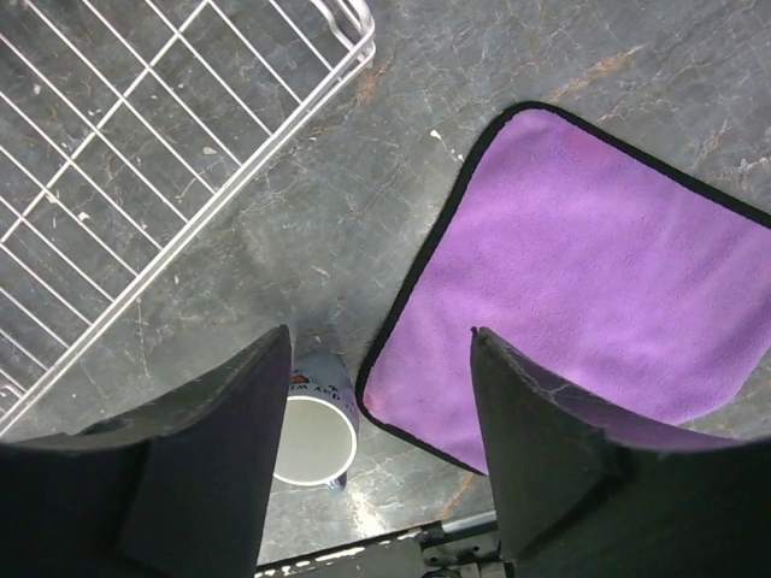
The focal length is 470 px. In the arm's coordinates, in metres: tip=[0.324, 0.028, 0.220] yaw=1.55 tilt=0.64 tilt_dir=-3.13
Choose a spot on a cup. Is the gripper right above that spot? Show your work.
Cup: pixel (317, 446)
Where the gripper would land: (389, 242)
Gap right in the image: about -0.046 m
Gap up in the image: about -0.126 m
Image right, in the arm's axes = (cos(yaw), sin(yaw)) = (cos(1.55), sin(1.55)) = (0.021, 1.000)
Image up, in the arm's axes = (-sin(yaw), cos(yaw)) = (-1.000, 0.021)
Move = gap right * image right + gap up * image up = -0.046 * (0.021, 1.000) + (-0.126) * (-1.000, 0.021) = (0.125, -0.049) m
Goal = tip + move = (0.324, 0.028) + (0.125, -0.049) = (0.449, -0.021) m
Length of the move = sqrt(0.125^2 + (-0.049)^2) = 0.134 m
Lined up (within 0.02 m)? 0.134 >= 0.02, so no
